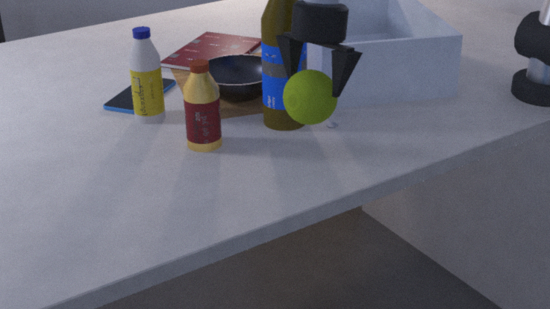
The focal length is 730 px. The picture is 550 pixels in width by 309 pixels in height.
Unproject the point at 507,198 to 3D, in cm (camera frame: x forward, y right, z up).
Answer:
(198.2, 63.2, -11.9)

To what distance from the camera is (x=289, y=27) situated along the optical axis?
3.789ft

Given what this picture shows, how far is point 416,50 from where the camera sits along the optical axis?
4.252 ft

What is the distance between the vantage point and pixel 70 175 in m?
1.119

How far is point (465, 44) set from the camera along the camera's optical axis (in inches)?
63.19

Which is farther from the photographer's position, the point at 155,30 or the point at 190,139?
the point at 155,30

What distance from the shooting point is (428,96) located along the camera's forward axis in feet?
4.412

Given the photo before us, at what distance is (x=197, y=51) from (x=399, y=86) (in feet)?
1.543

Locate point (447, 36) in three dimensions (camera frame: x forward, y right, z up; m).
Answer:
(1.295, 0.308, 0.211)

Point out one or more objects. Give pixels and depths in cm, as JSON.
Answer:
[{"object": "bottle", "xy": [202, 109], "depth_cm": 114.2}, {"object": "bowl", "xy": [237, 75], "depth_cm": 142.2}]

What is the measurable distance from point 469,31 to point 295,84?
2.570 ft

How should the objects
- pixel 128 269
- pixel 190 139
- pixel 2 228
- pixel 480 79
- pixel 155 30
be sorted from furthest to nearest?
1. pixel 155 30
2. pixel 480 79
3. pixel 190 139
4. pixel 2 228
5. pixel 128 269

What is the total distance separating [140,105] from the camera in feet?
4.132

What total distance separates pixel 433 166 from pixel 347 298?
111.1 centimetres

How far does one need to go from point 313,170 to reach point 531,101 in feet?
1.519

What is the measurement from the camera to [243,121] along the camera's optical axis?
127.8cm

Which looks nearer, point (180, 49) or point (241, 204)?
point (241, 204)

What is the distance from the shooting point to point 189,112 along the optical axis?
1152 mm
